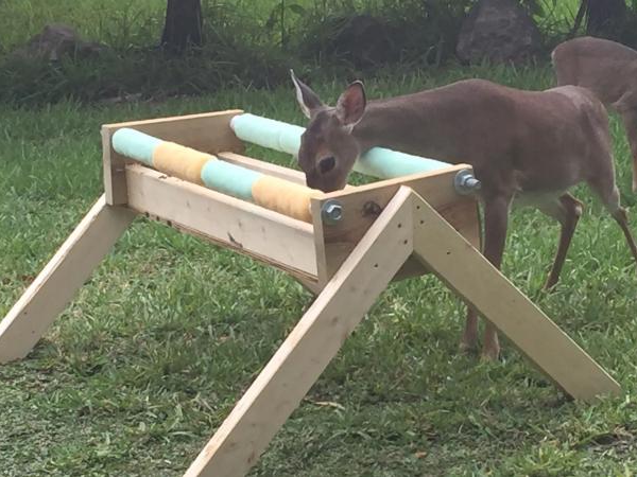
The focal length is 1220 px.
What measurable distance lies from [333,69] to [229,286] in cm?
541

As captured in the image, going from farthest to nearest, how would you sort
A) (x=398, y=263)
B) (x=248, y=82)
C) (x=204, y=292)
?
1. (x=248, y=82)
2. (x=204, y=292)
3. (x=398, y=263)

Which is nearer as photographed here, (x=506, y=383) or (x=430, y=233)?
(x=430, y=233)

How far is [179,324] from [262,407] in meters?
1.60

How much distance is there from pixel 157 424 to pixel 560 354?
4.19 ft

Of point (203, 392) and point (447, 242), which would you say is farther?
point (203, 392)

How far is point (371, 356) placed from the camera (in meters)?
4.30

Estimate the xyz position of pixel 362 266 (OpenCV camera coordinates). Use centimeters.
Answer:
(12, 8, 329)

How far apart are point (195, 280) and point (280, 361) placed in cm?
205

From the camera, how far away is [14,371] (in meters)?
4.45

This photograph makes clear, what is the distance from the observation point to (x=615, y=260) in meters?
5.13

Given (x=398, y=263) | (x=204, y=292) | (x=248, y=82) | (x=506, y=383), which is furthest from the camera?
(x=248, y=82)

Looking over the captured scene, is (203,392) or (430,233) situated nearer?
(430,233)

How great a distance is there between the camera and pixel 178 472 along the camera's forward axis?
3.58 m

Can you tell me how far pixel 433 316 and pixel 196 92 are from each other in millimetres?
5671

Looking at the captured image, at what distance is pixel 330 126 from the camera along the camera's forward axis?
407 centimetres

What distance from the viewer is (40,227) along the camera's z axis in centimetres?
607

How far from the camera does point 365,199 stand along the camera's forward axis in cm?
333

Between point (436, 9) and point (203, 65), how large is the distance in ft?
7.36

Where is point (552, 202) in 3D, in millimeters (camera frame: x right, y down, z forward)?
(924, -140, 4811)

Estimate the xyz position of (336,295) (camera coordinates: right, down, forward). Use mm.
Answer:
(47, 152, 3259)

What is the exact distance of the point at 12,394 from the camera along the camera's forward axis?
423 cm

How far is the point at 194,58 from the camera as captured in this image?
1018cm
